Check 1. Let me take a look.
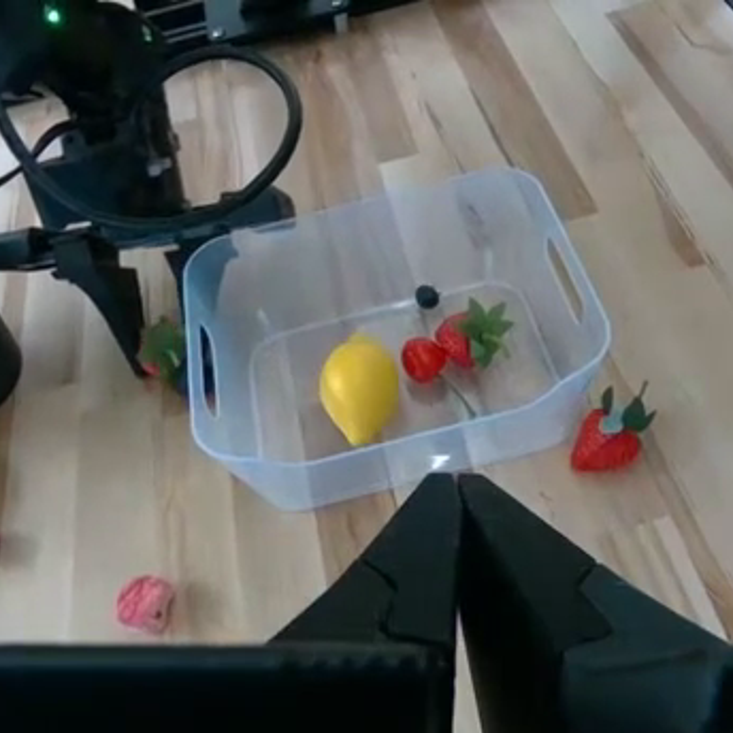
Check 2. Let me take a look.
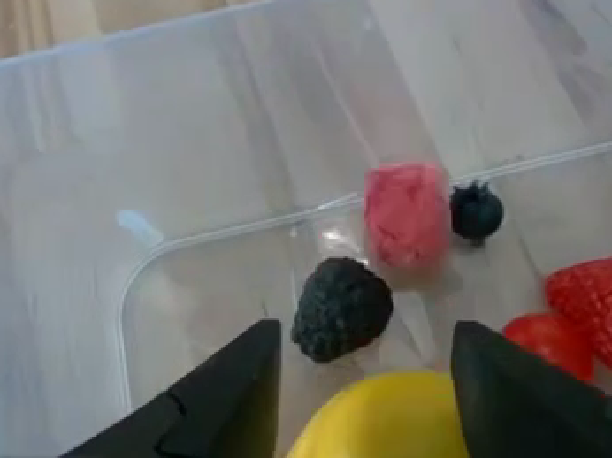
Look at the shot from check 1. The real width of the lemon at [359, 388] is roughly 4.4 centimetres.
